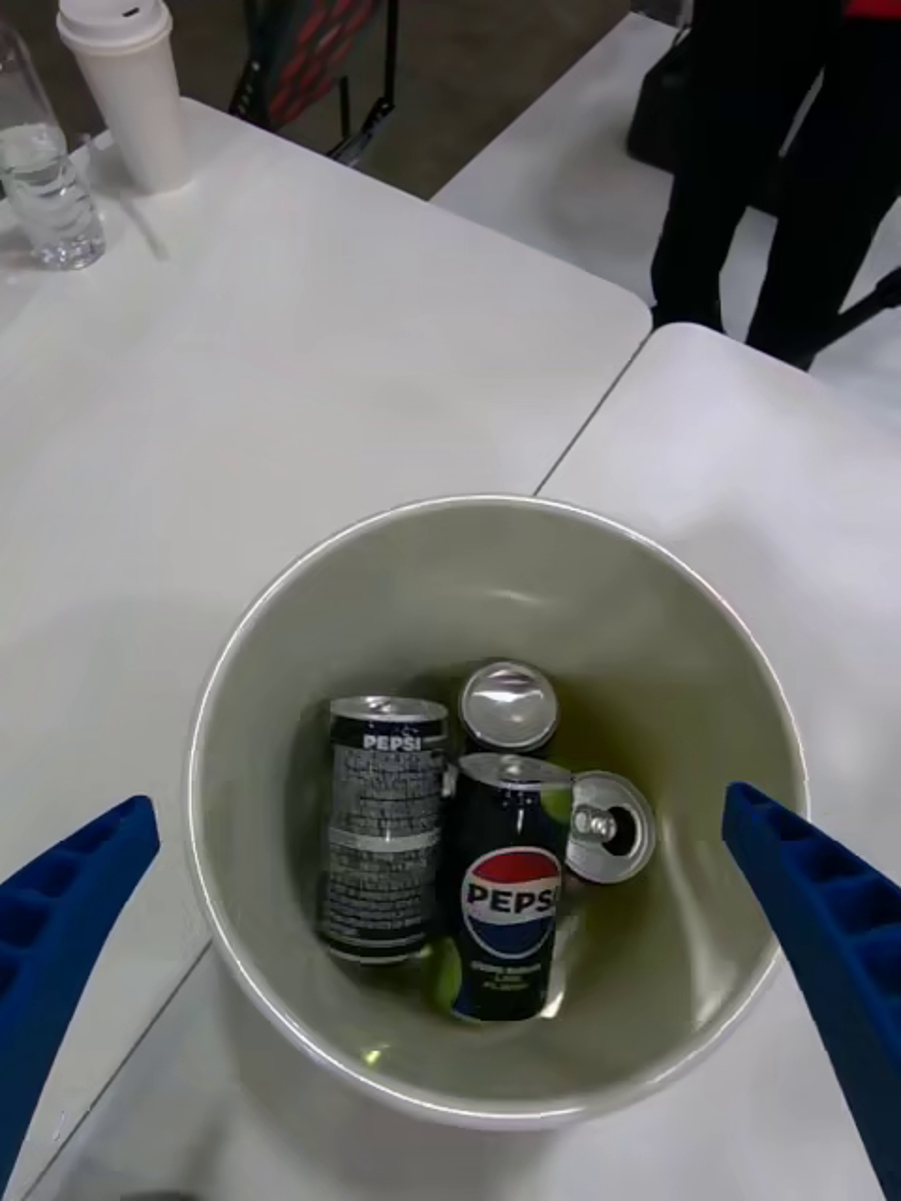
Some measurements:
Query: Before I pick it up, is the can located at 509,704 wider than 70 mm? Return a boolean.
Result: false
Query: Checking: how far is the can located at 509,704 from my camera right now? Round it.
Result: ~36 cm
